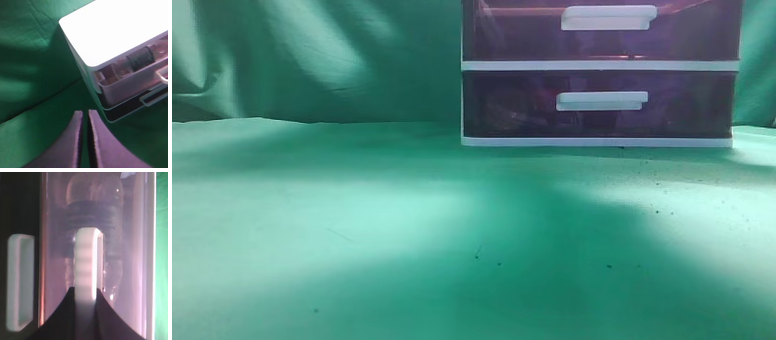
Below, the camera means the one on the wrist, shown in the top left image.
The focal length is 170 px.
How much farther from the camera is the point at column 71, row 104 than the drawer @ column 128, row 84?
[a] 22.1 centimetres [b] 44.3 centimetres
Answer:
[a]
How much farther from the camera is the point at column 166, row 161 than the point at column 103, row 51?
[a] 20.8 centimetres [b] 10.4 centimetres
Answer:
[b]
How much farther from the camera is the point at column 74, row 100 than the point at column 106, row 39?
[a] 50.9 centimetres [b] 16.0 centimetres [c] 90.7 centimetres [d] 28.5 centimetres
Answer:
[d]
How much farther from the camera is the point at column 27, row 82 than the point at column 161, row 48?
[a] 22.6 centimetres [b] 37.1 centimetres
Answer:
[a]
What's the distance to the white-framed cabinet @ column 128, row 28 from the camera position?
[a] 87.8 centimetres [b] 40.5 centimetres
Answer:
[b]
